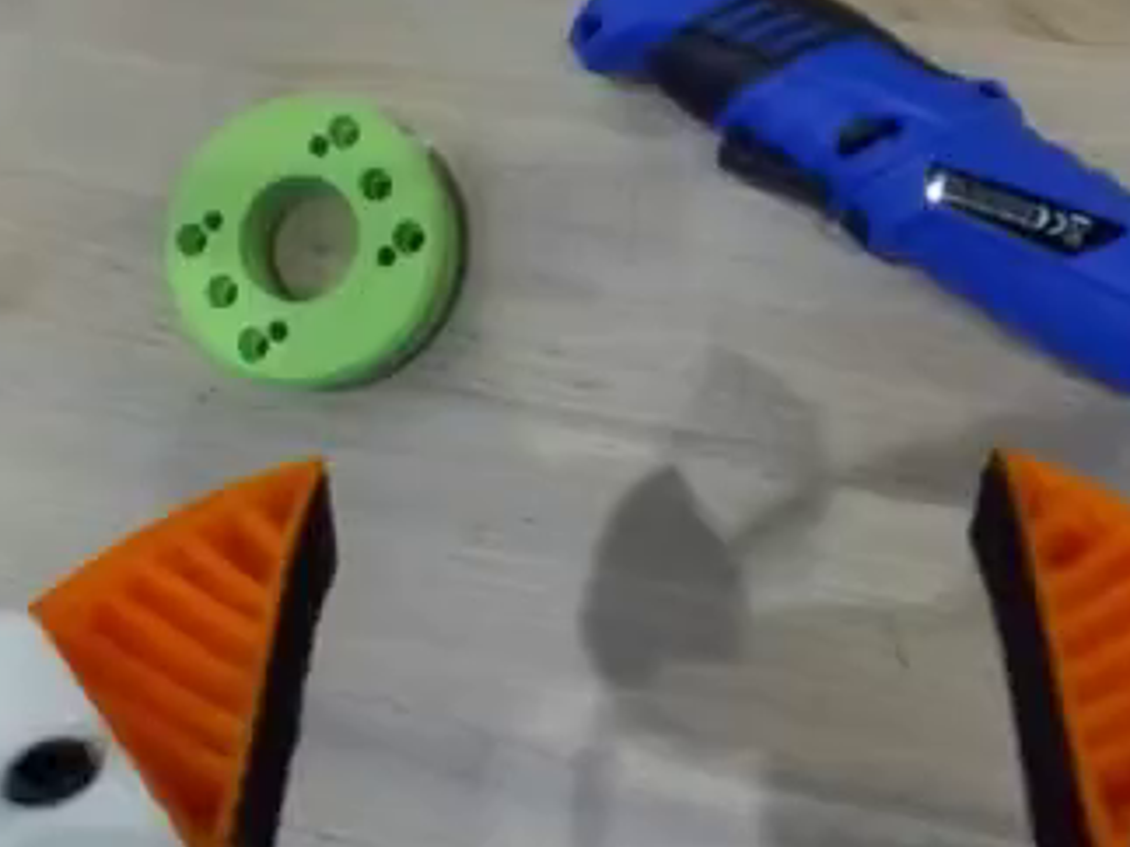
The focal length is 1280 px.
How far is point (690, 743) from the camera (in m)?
0.376
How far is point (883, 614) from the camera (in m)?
0.368
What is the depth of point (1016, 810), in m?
0.360
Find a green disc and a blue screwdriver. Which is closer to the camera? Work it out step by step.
Green disc: at (302, 145), depth ≈ 38.4 cm
Blue screwdriver: at (900, 145), depth ≈ 33.5 cm
Compare the depths: 33.5 < 38.4
Answer: blue screwdriver
